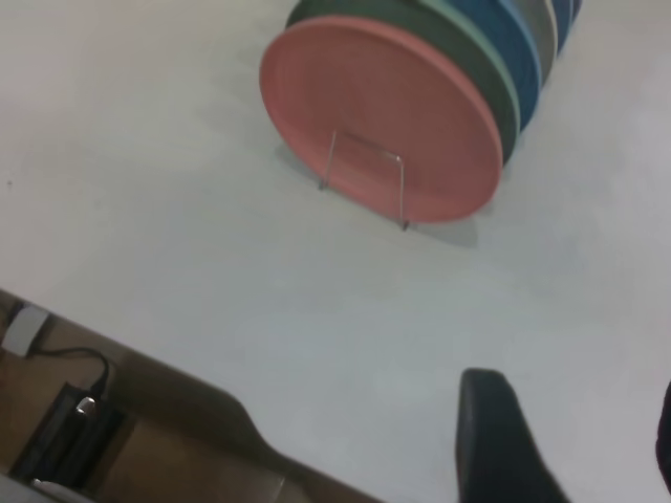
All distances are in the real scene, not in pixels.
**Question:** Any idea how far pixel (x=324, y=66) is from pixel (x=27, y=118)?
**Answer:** Pixel (x=27, y=118) lies at a distance from pixel (x=324, y=66) of about 312 millimetres.

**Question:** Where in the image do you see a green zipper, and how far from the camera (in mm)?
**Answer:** I can't tell, because I don't see any green zipper.

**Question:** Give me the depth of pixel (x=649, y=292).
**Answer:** From where the picture was taken, pixel (x=649, y=292) is about 535 millimetres away.

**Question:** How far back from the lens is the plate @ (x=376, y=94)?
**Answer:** The camera sees the plate @ (x=376, y=94) at a depth of 472 millimetres.

